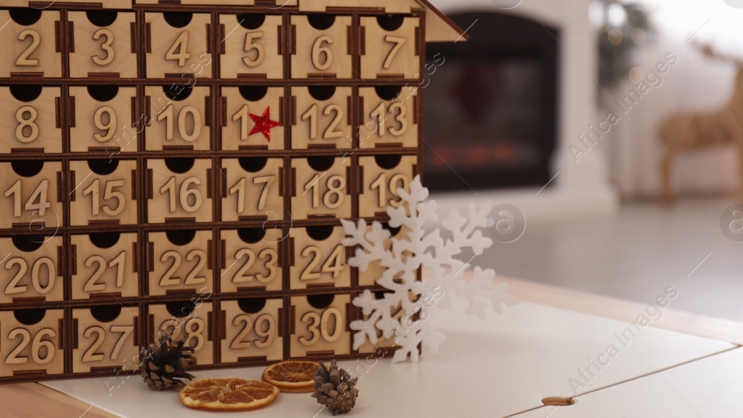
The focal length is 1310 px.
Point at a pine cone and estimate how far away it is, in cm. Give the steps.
Location: (167, 361)
Edges: (153, 389), (182, 331)
Span in the image = sqrt((182 - 153)**2 + (389 - 331)**2) = 65 px
Physical span ~ 4.2 cm
Depth = focal length * physical span / span in the image = 1310 * 4.2 / 65 = 84.6 cm
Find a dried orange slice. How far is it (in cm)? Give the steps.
Location: (228, 394)
Edges: (178, 394), (278, 394)
Span in the image = 278 - 178 = 100 px
Physical span ~ 6.4 cm
Depth = focal length * physical span / span in the image = 1310 * 6.4 / 100 = 83.8 cm
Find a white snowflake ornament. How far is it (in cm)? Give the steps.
Location: (433, 265)
Edges: (392, 360), (452, 209)
Span in the image = sqrt((452 - 392)**2 + (360 - 209)**2) = 162 px
Physical span ~ 11.4 cm
Depth = focal length * physical span / span in the image = 1310 * 11.4 / 162 = 92.2 cm
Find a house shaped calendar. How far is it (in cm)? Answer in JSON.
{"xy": [194, 119], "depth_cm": 88.3}
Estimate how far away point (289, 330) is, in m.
0.905
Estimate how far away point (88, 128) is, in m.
0.871
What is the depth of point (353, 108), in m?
0.911
